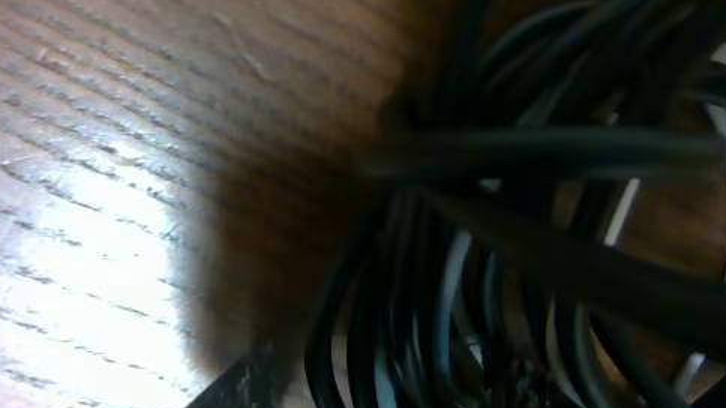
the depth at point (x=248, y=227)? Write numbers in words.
Nine centimetres.
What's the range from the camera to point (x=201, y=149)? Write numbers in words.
Eight centimetres.
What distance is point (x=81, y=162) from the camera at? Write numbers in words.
Eight centimetres.
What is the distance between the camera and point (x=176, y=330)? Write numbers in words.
Nine centimetres.
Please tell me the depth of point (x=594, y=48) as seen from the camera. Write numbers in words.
Eight centimetres.
